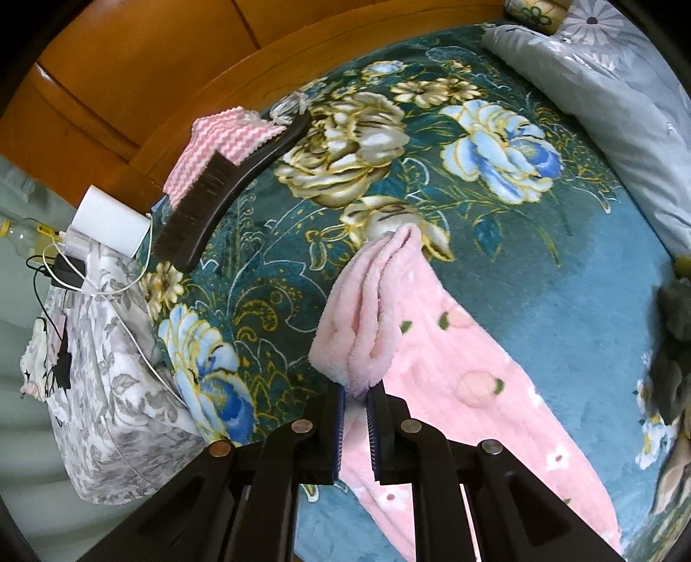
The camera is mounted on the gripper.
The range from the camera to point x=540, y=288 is 0.22 m.
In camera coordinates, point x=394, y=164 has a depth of 0.29 m.
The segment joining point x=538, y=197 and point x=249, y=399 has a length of 0.40 m.
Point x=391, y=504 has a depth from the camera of 0.18 m.
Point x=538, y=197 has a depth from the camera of 0.23 m.
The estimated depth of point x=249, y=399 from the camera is 0.26 m.
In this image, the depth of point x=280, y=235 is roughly 0.30 m.
